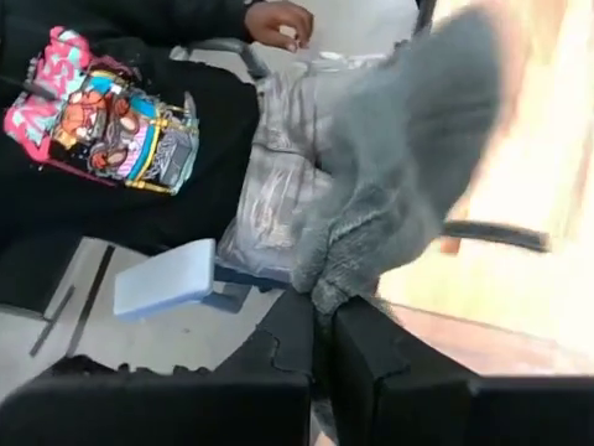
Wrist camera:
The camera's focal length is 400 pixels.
### Which is closer: the printed black shirt at (99, 112), the spot at pixel (223, 122)?
A: the printed black shirt at (99, 112)
B: the spot at pixel (223, 122)
A

### Report the depth value at the spot at pixel (130, 144).
A: 0.340 m
B: 0.661 m
B

### i need the depth for the spot at pixel (282, 268)
A: 0.366 m
B: 0.764 m
C: 3.323 m
D: 1.593 m
B

### If I'm looking through this camera, how far away is the spot at pixel (503, 134)?
A: 0.423 m
B: 0.287 m
A

### Would the spot at pixel (129, 185) be farther from the viewpoint than the spot at pixel (423, 264)?
A: No
B: Yes
B

### 0.67 m: is the spot at pixel (572, 373) farther than that from the camera?
A: No
B: Yes
A

### How far is the printed black shirt at (99, 112) away from the spot at pixel (129, 185)?
A: 0.064 m
B: 0.031 m
C: 0.130 m
D: 0.015 m
C

